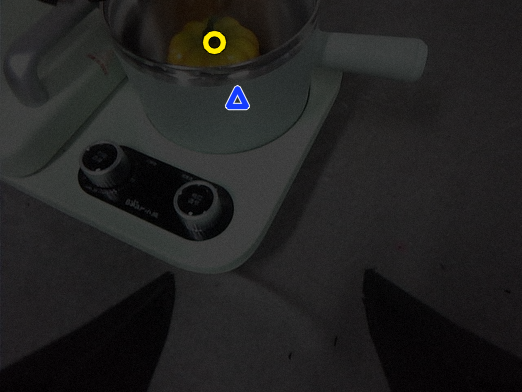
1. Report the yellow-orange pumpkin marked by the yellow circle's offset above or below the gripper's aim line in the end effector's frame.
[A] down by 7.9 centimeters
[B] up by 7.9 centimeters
[B] up by 7.9 centimeters
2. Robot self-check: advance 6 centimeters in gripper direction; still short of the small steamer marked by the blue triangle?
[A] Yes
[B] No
[A] Yes
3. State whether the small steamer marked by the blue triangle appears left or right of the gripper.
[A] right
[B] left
[B] left
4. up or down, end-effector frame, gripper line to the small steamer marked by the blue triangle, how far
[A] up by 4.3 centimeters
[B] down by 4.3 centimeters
[A] up by 4.3 centimeters
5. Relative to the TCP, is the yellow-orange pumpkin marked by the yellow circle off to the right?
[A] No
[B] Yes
[A] No
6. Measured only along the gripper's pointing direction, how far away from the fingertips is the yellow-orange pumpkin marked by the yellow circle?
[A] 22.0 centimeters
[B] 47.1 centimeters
[A] 22.0 centimeters
